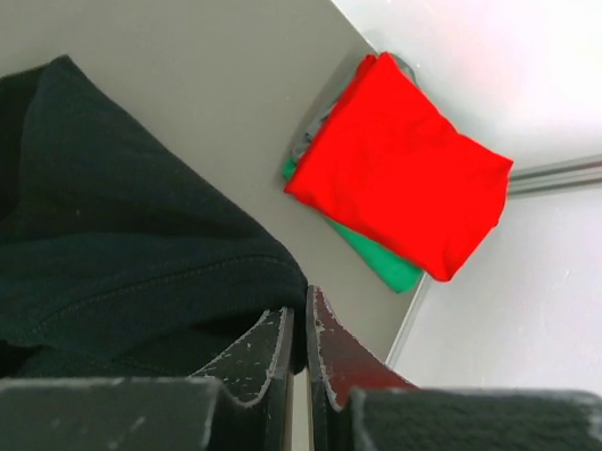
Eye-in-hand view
The direct distance between pixel (551, 343) and the black t-shirt at (85, 218) works out to 48 centimeters.
Of the folded red t-shirt at (398, 174) and the black t-shirt at (85, 218), the one nearer the lens is the black t-shirt.
The z-distance from the camera to the green t-shirt at (379, 260) is 54 centimeters.
From the look of it, pixel (406, 345) is 63 centimeters from the camera.
From the viewpoint of this photo, pixel (267, 332) is 10 centimeters away.
In terms of distance to the camera, between pixel (587, 227) and pixel (15, 31) the larger belongs to pixel (587, 227).
The z-distance from the camera to pixel (551, 343) is 48 centimeters.
